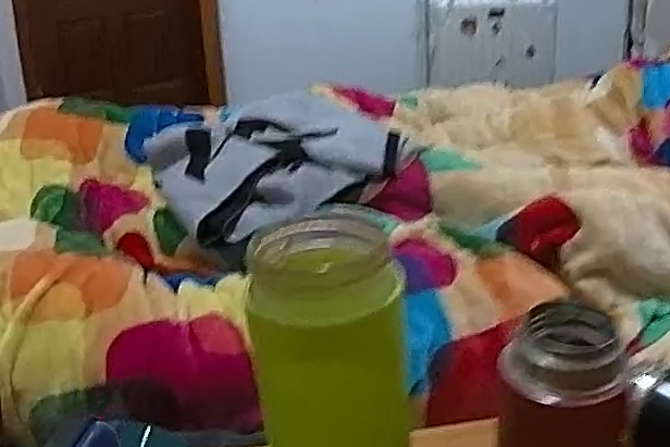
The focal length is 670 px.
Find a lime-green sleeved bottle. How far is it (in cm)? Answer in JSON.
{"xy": [324, 280], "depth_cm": 23.3}
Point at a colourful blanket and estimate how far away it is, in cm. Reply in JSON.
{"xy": [40, 275], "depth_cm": 56.8}
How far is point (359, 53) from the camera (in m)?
2.208
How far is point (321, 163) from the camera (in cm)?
84.9
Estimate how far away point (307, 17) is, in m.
2.134
